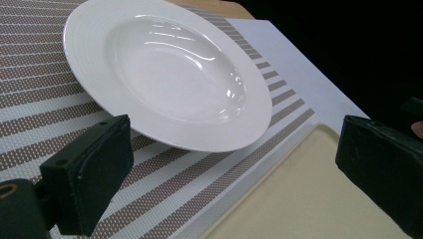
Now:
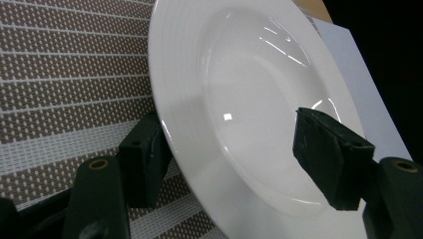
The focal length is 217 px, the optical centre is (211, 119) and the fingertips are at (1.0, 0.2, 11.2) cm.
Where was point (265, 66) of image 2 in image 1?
[168, 50]
